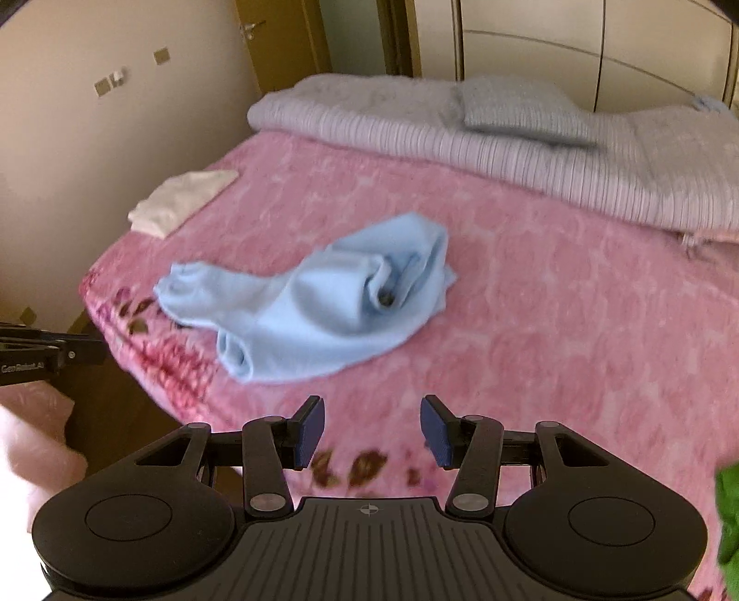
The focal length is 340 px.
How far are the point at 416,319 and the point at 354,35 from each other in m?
3.102

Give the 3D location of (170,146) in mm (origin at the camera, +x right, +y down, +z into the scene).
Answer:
(-1147, -1006, 1552)

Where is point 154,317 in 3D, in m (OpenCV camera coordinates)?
(-0.485, -0.013, 0.672)

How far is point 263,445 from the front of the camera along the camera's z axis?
8.1 cm

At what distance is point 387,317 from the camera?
1.870 ft

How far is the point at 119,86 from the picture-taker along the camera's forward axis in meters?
1.090

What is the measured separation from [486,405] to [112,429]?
1491mm

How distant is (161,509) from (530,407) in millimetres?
512

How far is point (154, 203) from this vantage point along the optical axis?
912 millimetres

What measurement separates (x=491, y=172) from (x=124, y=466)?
3.115 feet

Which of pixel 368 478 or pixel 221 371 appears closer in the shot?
pixel 368 478

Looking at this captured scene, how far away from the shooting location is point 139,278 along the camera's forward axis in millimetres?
781

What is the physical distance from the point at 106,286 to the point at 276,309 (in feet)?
1.952

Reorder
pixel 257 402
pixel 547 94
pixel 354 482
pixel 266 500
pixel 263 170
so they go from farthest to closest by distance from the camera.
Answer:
pixel 263 170 → pixel 547 94 → pixel 257 402 → pixel 354 482 → pixel 266 500

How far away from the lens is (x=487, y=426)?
0.092 m

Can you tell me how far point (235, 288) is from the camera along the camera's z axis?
69.5 cm

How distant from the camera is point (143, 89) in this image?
1.215 meters

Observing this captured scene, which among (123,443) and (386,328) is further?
(123,443)

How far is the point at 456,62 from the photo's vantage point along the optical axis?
161.1 centimetres

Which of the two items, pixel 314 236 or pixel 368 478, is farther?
pixel 314 236

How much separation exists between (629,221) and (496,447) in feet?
2.981

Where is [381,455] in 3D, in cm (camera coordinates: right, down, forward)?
(1.4, 18.4, 46.2)

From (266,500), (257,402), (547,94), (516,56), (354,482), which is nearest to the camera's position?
(266,500)
